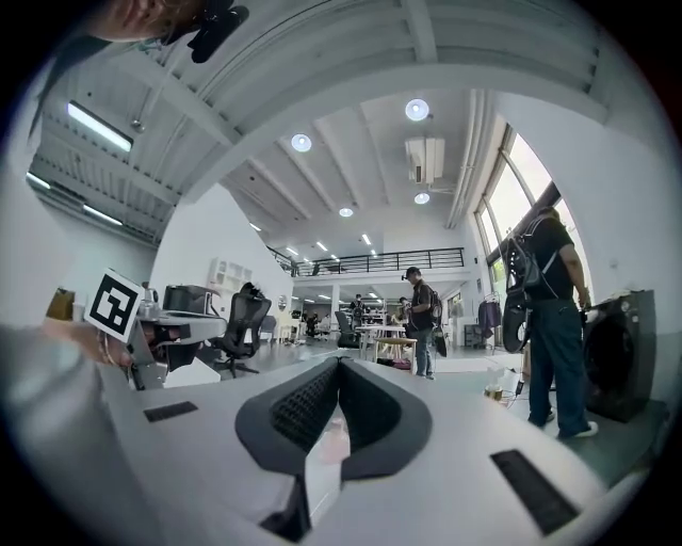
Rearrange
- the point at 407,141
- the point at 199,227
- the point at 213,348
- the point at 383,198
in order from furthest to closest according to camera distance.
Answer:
the point at 383,198 > the point at 407,141 > the point at 199,227 > the point at 213,348

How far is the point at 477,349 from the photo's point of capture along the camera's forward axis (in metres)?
3.718

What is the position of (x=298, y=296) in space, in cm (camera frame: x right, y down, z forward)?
(-225.4, 109.6, 814.5)

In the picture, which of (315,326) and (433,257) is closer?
(433,257)

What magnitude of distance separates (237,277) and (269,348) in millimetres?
1918

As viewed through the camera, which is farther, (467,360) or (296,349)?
(296,349)

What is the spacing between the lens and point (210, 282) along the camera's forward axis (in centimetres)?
273.6

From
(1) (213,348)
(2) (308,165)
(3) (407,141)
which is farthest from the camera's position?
(2) (308,165)

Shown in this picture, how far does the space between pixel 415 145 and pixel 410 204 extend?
3344 millimetres

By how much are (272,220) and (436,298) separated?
27.424 feet

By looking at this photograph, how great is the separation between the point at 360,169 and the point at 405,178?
173.7 cm

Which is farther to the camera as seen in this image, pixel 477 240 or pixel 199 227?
pixel 477 240

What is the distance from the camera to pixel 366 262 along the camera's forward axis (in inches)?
285.67

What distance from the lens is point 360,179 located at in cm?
580.2

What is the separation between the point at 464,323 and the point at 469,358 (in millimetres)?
2371

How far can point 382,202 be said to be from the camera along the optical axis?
22.516 feet

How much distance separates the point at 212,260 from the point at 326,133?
4.735 metres

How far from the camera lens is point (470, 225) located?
460.0 centimetres

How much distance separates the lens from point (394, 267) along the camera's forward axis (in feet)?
21.162

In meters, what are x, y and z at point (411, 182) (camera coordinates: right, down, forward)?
(2.709, -3.623, 5.430)

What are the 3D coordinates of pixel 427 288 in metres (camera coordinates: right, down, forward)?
(1.118, 0.163, 1.942)

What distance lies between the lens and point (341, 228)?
25.509 ft

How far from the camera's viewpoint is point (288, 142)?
163.94 inches
